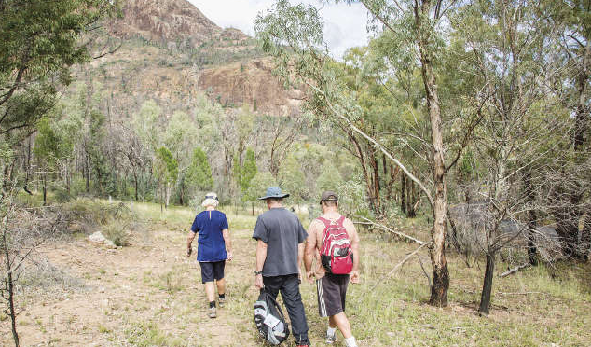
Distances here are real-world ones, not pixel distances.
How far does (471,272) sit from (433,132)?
5.64m

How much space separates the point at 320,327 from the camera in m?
5.49

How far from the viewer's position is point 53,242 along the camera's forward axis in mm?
9474

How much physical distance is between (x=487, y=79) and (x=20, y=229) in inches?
279

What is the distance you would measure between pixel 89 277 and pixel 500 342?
23.7 feet

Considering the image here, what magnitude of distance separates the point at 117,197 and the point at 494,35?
35.0 metres

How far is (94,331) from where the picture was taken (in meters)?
4.83

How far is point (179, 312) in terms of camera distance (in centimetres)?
587

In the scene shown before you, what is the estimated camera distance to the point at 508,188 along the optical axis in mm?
6361

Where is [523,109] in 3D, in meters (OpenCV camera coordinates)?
(3.78, -1.07, 6.33)

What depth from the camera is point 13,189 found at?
143 inches

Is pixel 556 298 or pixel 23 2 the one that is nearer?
pixel 556 298

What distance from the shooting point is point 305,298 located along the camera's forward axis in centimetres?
706

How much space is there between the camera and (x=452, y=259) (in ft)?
42.1

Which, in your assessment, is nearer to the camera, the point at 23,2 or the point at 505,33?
the point at 505,33

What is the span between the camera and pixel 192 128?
36.4 meters

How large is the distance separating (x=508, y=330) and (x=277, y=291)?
12.2ft

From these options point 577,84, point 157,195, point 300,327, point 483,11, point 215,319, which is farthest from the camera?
point 157,195

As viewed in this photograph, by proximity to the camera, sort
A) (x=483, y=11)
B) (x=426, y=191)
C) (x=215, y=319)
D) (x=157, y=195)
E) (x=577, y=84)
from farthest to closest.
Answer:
(x=157, y=195)
(x=577, y=84)
(x=483, y=11)
(x=426, y=191)
(x=215, y=319)

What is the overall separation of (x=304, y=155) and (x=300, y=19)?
35.5 meters

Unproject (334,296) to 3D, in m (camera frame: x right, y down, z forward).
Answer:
(0.45, 1.44, 4.47)

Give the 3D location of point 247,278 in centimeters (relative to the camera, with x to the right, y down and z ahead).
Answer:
(-109, 235, 841)

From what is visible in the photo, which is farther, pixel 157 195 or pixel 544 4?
pixel 157 195
